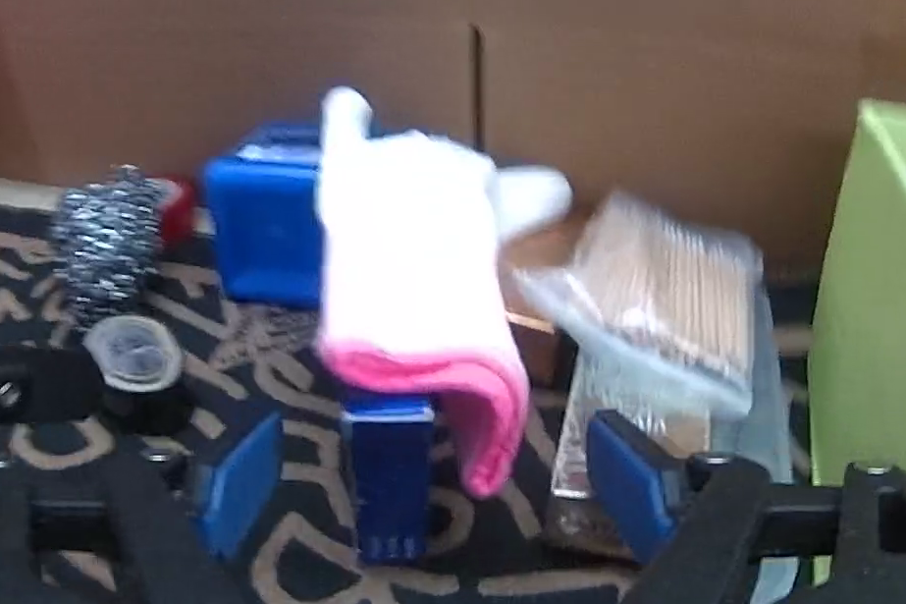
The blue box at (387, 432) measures 0.7 inches across.
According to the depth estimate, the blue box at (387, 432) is 5.8 inches from the camera.
